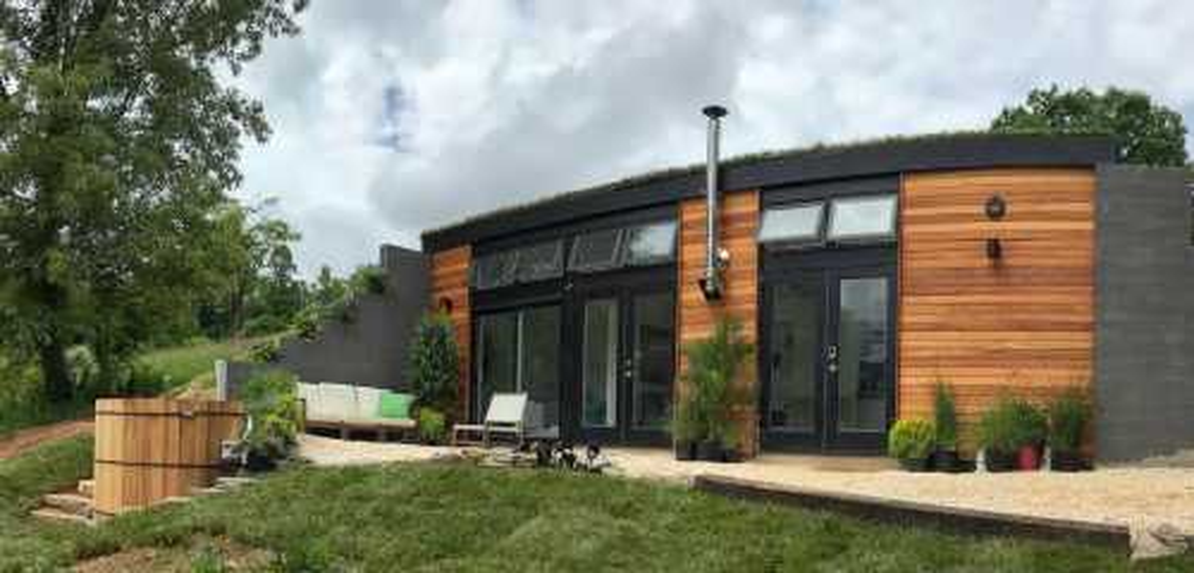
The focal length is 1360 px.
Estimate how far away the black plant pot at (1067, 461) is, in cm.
1151.6
